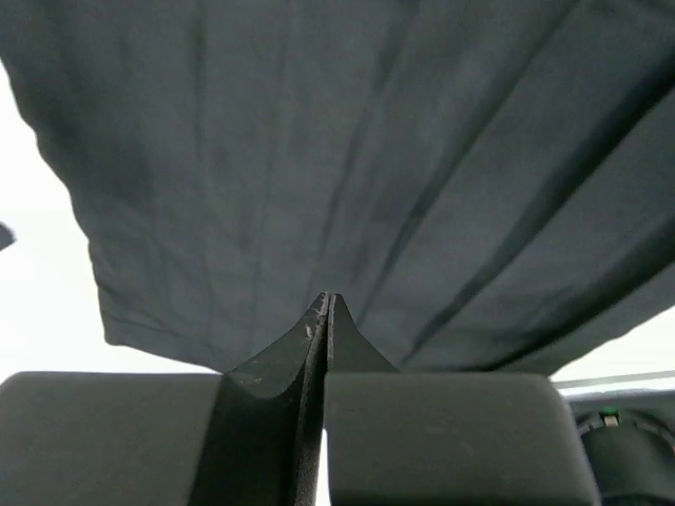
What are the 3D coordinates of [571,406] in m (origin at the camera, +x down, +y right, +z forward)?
(0.118, 0.170, 0.310)

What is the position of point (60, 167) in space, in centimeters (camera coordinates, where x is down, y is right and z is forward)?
(-6.3, -21.8, 31.1)

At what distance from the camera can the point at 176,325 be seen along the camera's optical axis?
1.257ft

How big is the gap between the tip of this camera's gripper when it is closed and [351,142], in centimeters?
10.0

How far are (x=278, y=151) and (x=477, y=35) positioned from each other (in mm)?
120

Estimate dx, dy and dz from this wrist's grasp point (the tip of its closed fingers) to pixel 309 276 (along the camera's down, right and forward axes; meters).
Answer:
(0.000, -0.021, 0.147)

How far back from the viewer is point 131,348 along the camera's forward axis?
0.451 meters

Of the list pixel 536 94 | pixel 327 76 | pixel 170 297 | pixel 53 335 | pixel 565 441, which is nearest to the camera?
pixel 565 441

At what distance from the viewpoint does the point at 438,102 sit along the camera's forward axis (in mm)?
186

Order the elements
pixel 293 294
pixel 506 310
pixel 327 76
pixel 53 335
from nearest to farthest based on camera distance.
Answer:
1. pixel 327 76
2. pixel 506 310
3. pixel 293 294
4. pixel 53 335

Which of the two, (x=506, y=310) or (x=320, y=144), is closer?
(x=320, y=144)

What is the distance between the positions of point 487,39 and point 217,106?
14.7 cm

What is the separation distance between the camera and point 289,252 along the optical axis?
28.7 cm

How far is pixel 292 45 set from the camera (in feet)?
0.629

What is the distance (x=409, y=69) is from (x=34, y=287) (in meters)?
0.470

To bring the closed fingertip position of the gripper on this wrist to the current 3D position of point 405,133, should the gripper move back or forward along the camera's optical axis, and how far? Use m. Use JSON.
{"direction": "forward", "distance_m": 0.052}

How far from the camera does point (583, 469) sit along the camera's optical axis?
0.030 meters

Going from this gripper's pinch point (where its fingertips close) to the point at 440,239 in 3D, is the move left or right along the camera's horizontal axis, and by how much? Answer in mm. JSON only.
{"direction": "right", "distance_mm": 59}

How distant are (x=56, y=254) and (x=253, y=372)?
1.383 ft

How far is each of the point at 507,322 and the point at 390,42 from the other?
0.177 meters

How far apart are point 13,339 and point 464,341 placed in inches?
22.16

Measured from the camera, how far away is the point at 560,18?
153 millimetres

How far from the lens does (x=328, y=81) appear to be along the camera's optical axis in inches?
7.76

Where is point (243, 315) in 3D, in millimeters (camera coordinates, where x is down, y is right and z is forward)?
(55, -87, 345)

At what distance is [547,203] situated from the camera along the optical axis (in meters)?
0.198

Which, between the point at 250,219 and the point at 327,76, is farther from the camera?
the point at 250,219

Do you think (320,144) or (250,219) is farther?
(250,219)
